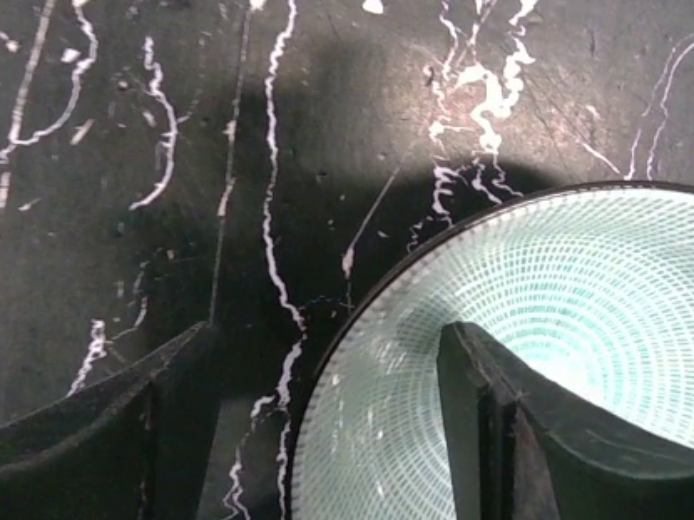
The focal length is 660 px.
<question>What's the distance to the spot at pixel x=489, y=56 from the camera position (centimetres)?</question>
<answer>15.5 cm from the camera.</answer>
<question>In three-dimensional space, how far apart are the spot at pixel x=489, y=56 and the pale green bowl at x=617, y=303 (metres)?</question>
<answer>Around 0.065 m.</answer>
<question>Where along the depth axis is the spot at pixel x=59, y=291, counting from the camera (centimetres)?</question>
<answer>Depth: 16.5 cm.</answer>
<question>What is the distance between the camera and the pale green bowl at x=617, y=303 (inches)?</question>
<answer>5.7 in or so.</answer>
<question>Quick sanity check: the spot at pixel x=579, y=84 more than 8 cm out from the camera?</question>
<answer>Yes</answer>
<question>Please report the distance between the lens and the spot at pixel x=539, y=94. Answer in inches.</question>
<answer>Roughly 6.2 in from the viewpoint.</answer>
